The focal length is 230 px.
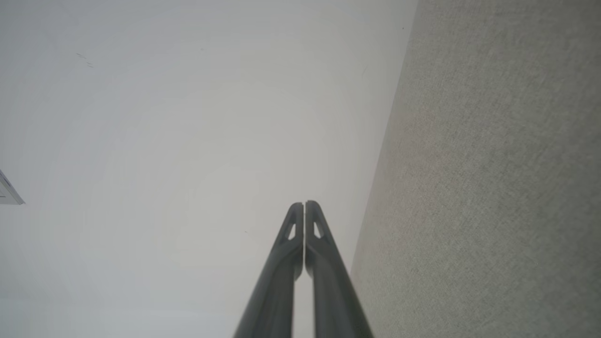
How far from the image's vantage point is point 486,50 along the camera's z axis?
7.27 inches

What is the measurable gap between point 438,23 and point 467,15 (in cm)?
5.5

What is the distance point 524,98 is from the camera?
0.496 feet

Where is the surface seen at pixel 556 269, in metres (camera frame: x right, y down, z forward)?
(0.155, 0.061, 0.130)

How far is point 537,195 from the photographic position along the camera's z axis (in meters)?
0.143

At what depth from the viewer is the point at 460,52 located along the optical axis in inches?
8.57

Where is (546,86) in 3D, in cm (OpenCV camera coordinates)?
(15.3, -5.1, 13.6)

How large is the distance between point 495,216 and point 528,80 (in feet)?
0.327

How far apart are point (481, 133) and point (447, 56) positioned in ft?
0.336

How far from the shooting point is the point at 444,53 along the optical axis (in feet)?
0.801

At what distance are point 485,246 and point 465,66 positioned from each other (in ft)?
0.523

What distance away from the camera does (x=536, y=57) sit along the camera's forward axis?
5.59 inches

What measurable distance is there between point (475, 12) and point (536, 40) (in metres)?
0.078

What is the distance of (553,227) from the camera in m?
0.133

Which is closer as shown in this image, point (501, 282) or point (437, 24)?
point (501, 282)

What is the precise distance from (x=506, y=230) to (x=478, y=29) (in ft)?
0.556

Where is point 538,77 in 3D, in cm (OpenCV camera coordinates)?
(15.4, -5.9, 14.1)

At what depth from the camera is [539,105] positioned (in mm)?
140

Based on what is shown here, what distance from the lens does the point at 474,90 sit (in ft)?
0.646
